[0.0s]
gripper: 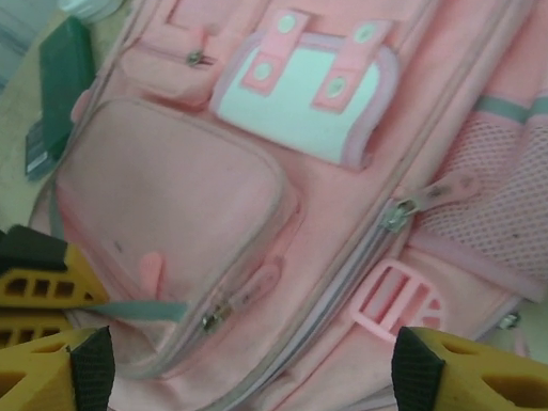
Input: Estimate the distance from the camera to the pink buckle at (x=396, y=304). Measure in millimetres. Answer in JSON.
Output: {"estimate_mm": 196}
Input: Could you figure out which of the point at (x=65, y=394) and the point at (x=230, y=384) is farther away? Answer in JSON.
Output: {"estimate": "point at (x=230, y=384)"}
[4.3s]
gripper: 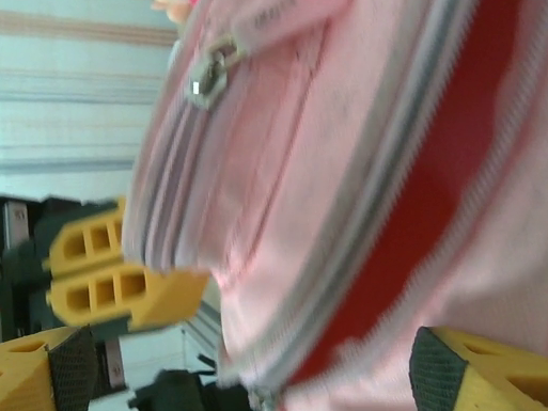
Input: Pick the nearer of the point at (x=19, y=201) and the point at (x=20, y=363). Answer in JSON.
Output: {"estimate": "point at (x=20, y=363)"}
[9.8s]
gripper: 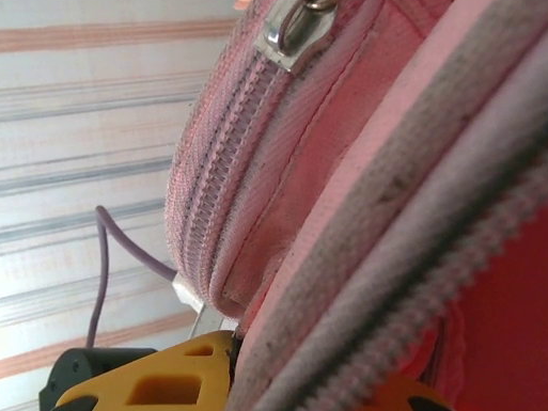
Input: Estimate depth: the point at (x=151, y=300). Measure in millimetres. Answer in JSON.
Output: {"estimate_mm": 768}
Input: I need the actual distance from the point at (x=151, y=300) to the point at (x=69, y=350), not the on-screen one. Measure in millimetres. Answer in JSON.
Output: {"estimate_mm": 529}
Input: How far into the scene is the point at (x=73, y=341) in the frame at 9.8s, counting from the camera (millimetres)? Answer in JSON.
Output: {"estimate_mm": 726}
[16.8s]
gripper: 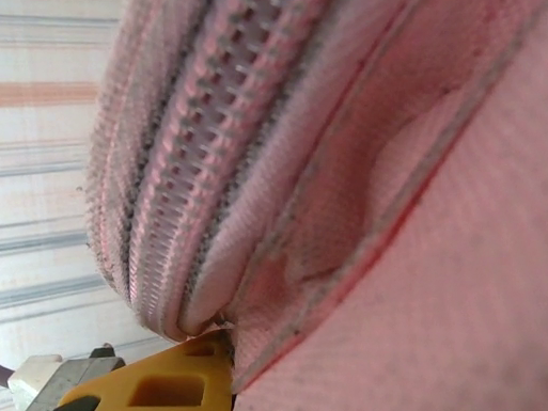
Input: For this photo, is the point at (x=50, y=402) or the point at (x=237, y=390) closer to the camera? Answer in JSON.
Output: {"estimate": "point at (x=237, y=390)"}
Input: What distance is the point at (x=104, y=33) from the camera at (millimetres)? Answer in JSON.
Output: {"estimate_mm": 646}
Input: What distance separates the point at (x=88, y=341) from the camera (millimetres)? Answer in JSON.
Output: {"estimate_mm": 632}
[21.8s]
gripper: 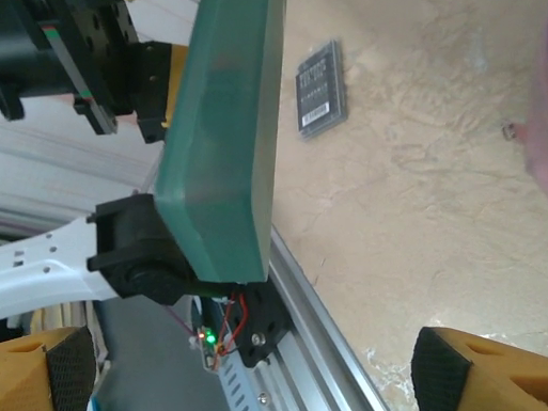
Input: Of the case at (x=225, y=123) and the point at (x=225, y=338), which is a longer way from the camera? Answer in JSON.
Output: {"estimate": "point at (x=225, y=338)"}
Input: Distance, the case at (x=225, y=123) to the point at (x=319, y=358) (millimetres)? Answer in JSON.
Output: {"estimate_mm": 267}
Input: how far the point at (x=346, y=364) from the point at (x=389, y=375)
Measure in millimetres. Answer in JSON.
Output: {"estimate_mm": 38}
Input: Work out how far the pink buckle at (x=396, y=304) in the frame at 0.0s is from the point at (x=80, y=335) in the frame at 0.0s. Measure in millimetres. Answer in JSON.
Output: {"estimate_mm": 148}
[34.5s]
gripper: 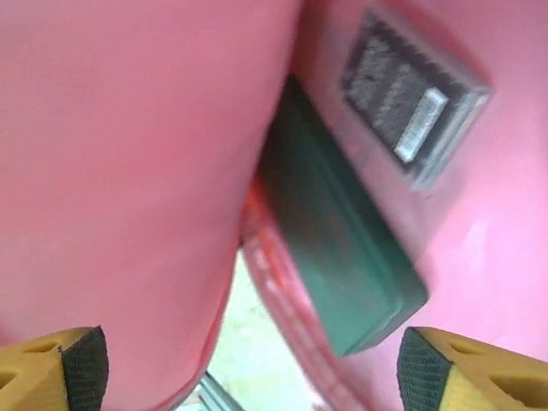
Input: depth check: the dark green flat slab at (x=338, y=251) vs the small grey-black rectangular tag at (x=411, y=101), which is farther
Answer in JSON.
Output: {"estimate": "dark green flat slab"}
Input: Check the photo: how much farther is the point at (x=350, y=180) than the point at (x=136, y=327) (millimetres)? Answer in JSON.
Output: {"estimate_mm": 72}
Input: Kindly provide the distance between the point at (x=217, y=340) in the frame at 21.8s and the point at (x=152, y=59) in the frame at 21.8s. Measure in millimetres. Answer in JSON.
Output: {"estimate_mm": 311}
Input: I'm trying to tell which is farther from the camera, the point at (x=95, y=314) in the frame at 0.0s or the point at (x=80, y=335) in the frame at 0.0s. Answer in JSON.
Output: {"estimate": "point at (x=95, y=314) in the frame at 0.0s"}
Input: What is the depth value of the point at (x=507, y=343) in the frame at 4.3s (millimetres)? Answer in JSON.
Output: {"estimate_mm": 86}
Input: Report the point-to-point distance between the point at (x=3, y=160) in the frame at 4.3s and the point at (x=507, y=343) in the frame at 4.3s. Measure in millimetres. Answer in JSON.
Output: {"estimate_mm": 730}
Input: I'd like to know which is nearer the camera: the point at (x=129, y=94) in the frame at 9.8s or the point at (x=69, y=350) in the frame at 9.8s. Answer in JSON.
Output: {"estimate": "point at (x=69, y=350) in the frame at 9.8s"}
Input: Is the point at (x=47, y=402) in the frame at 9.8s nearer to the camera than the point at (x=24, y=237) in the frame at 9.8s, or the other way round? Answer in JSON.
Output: {"estimate": "point at (x=47, y=402) in the frame at 9.8s"}
